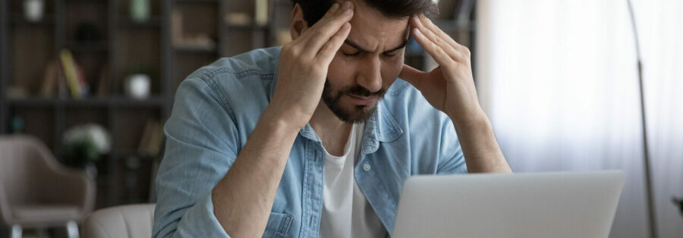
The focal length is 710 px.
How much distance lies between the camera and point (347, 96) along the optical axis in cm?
139

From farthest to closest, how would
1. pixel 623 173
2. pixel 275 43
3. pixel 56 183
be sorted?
pixel 275 43 → pixel 56 183 → pixel 623 173

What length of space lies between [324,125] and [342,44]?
25 cm

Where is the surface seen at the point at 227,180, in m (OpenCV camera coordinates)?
(-0.19, 0.10, 1.17)

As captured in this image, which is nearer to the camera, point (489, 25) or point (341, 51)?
point (341, 51)

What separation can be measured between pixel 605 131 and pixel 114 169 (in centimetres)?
337

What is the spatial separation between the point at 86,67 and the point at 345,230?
4304mm

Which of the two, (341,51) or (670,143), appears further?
(670,143)

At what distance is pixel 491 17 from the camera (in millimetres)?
4766

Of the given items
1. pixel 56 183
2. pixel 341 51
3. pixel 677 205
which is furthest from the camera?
pixel 56 183

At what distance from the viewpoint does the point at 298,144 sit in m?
1.42

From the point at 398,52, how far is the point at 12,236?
3315 mm

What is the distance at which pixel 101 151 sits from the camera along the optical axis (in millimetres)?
4992

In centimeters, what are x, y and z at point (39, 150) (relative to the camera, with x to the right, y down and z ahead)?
(-189, 20, 444)

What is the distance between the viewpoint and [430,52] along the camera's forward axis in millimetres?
1347

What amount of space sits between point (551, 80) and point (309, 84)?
328 centimetres

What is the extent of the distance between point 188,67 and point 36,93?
1.12 metres

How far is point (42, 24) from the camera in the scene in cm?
517

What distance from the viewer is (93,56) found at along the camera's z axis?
5238 mm

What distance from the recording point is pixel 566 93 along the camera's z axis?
162 inches

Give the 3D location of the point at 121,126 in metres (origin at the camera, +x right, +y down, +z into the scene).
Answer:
(-1.66, 0.06, 5.33)

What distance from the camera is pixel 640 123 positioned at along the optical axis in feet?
12.2
